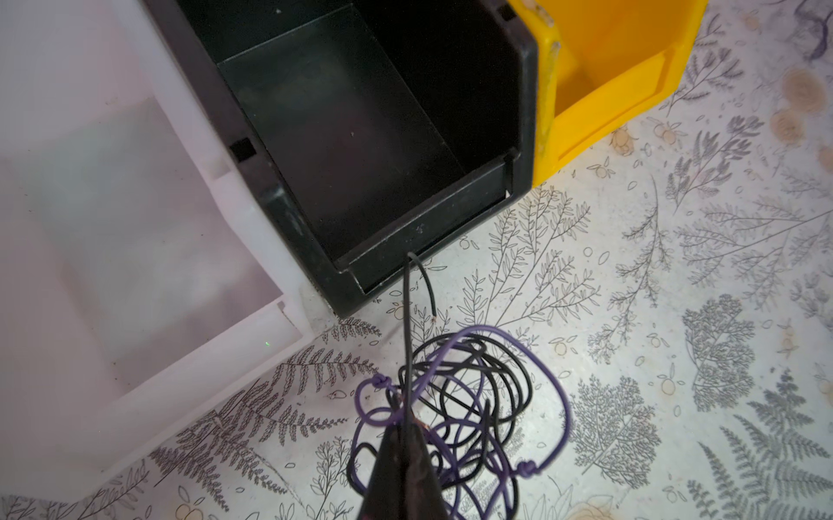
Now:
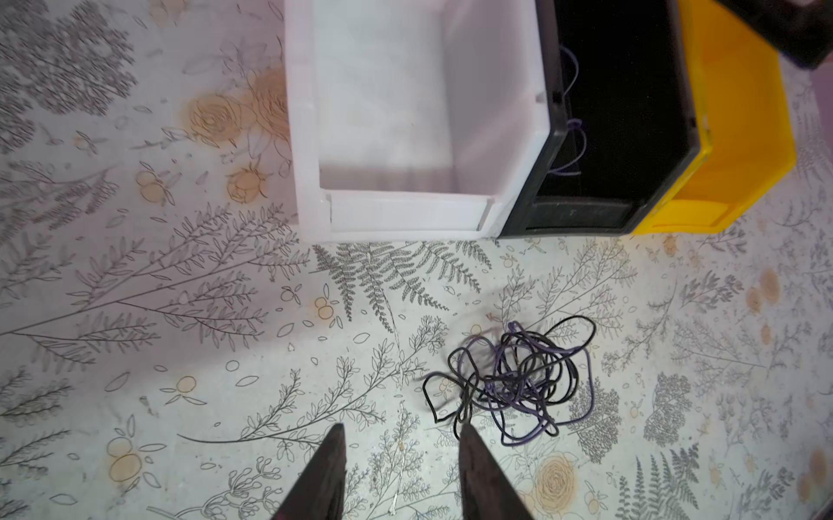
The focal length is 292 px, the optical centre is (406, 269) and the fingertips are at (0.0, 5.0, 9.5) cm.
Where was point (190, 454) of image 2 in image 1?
out of view
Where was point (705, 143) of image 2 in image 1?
[540, 28]
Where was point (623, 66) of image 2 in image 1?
out of view
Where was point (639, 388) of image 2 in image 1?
[662, 351]
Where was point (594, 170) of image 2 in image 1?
[449, 128]
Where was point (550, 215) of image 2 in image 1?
[391, 253]
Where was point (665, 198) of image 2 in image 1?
[541, 127]
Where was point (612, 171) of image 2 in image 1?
[468, 118]
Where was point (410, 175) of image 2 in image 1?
[226, 293]
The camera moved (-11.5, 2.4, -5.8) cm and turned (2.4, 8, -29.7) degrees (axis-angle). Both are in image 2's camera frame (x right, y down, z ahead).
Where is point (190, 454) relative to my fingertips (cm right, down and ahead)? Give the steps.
Same point in image 1: out of view, so can't triangulate
Estimated depth: about 15.0 cm
Right of the camera: about -11.2 cm
Down from the camera: about 9.0 cm
From the fingertips = (right, down, depth) - fingertips = (-11.2, 9.0, 15.0) - (0.0, 5.0, 9.5) = (-11.2, 4.0, 5.5) cm
Between the fingers? no
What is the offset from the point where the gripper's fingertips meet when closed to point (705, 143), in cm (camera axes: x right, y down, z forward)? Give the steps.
Same point in image 1: (540, 28)
Lens distortion: small
Corrected for the turn = (540, 28) rotated by (-2.4, -8, 29.7) degrees = (579, 141)
Shift in x = 579 - 705 = -126 px
Pixels from centre = 579 - 406 = 173 px
Depth = (focal length * move right - pixels from centre * move ahead) / shift = (292 * (-11.5) - 173 * (-5.8)) / (-126) = (-3358 - (-1003.4)) / (-126) = -2354.6 / (-126) = 18.7 cm
Right of the camera: about 19.2 cm
Down from the camera: about -7.6 cm
From the fingertips = (right, down, depth) - fingertips = (19.2, -7.6, 18.7) - (0.0, 5.0, 9.5) = (19.2, -12.6, 9.2) cm
Between the fingers? no
